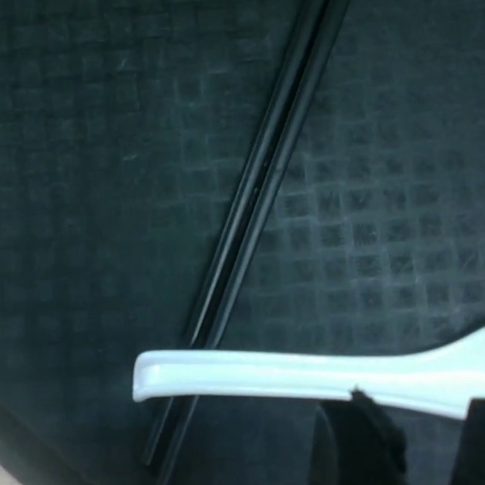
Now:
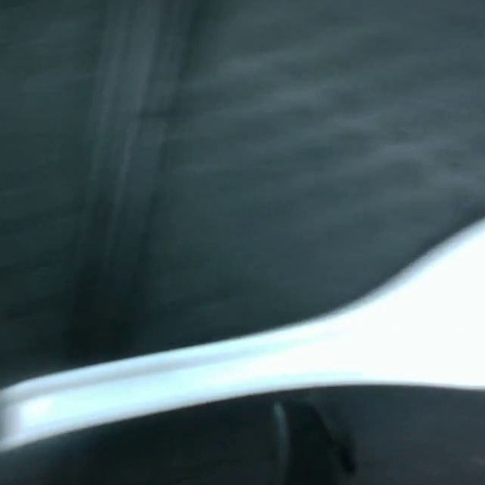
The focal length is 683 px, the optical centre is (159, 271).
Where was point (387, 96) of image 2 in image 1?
[464, 201]
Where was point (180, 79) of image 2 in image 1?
[313, 152]
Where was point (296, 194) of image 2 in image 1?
[382, 256]
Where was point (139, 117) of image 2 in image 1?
[277, 171]
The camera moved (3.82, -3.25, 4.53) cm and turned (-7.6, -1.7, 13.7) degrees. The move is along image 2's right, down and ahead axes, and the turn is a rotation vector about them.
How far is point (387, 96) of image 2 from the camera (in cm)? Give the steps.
Same point in image 1: (464, 201)
Lens distortion: small
Corrected for the turn = (464, 201) rotated by (7.6, 1.7, -13.7) degrees = (461, 30)
Disparity in x = 461 - 387 = 74 px
Pixels from centre = 461 - 159 = 302 px
Depth = (focal length * move right - pixels from centre * move ahead) / disparity = (683 * 3.82 - 302 * 4.53) / 74 = (2609.06 - 1368.06) / 74 = 1241 / 74 = 16.8 cm
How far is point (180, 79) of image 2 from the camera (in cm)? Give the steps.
Same point in image 1: (313, 152)
Lens distortion: small
Corrected for the turn = (313, 152) rotated by (7.6, 1.7, -13.7) degrees = (295, 18)
Disparity in x = 295 - 180 = 115 px
Pixels from centre = 295 - 159 = 136 px
Depth = (focal length * move right - pixels from centre * move ahead) / disparity = (683 * 3.82 - 136 * 4.53) / 115 = (2609.06 - 616.08) / 115 = 1992.98 / 115 = 17.3 cm
